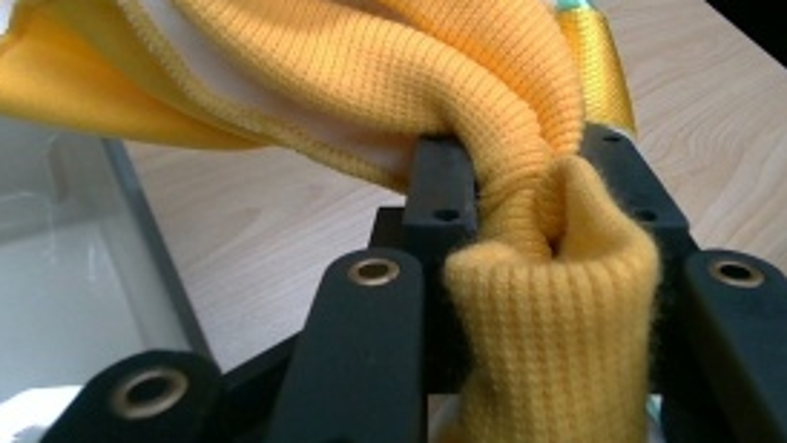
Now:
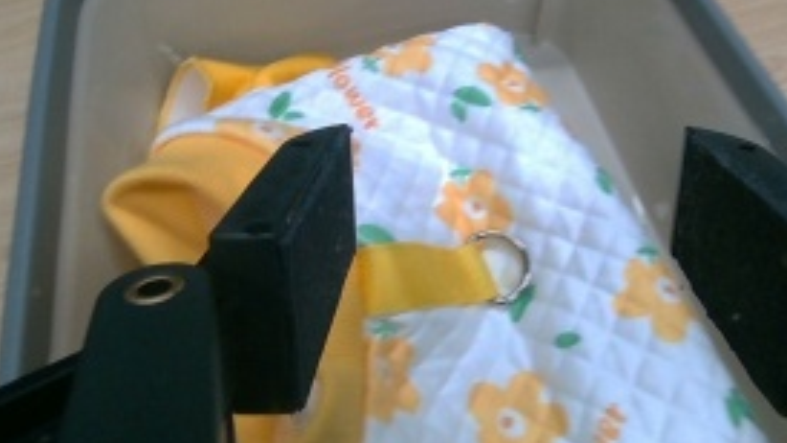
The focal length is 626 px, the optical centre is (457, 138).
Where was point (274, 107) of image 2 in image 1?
out of view
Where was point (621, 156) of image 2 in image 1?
[135, 318]
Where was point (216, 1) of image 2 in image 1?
out of view
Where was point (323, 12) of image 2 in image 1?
out of view
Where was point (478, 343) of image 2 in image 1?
out of view
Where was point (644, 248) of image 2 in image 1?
hidden
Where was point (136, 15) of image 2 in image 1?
out of view
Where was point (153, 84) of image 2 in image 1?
out of view
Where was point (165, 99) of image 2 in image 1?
out of view
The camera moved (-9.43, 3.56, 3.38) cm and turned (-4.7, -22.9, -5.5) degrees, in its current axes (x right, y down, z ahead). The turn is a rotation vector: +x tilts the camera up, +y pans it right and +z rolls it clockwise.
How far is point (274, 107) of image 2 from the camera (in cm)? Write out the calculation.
Same point in image 1: out of view, so can't triangulate
Estimated depth ≈ 21.8 cm
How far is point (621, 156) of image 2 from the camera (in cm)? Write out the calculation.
Same point in image 1: (135, 318)
Lens distortion: small
Corrected for the turn = (135, 318) rotated by (4.7, 22.9, 5.5) degrees = (401, 230)
Shift in x = 401 - 621 = -220 px
Pixels from centre = 401 - 457 = -56 px
Depth = (focal length * move right - pixels from centre * move ahead) / shift = (626 * (-9.43) - (-56) * 3.38) / (-220) = (-5903.18 - (-189.28)) / (-220) = -5713.9 / (-220) = 26.0 cm
